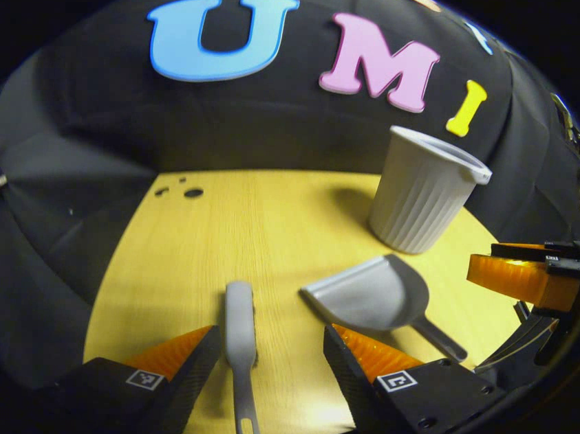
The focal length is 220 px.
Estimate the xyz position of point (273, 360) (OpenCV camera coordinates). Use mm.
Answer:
(-18, 218, 237)

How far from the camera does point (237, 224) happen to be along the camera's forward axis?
0.475 meters

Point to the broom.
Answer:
(240, 337)

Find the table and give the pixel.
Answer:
(192, 255)

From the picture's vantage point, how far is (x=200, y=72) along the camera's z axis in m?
0.379

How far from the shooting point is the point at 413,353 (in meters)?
0.242

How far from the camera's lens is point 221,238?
17.01 inches

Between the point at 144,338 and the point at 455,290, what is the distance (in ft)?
1.945

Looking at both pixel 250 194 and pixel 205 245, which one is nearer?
pixel 205 245

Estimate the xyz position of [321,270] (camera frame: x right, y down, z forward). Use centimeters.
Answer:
(5.9, 11.1, 38.6)

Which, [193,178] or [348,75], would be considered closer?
[348,75]

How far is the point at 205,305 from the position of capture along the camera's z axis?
0.973ft

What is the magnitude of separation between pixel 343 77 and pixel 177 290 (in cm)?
68.3

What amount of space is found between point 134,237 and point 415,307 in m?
0.576

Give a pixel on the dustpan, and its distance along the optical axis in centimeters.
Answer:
(374, 296), 33.5 centimeters

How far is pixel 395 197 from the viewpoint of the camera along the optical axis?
405 mm

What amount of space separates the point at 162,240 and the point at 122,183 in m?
0.343

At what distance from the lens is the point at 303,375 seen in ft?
0.717

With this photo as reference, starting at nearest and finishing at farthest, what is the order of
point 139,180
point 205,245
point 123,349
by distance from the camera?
1. point 123,349
2. point 205,245
3. point 139,180

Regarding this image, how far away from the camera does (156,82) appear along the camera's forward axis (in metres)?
0.367
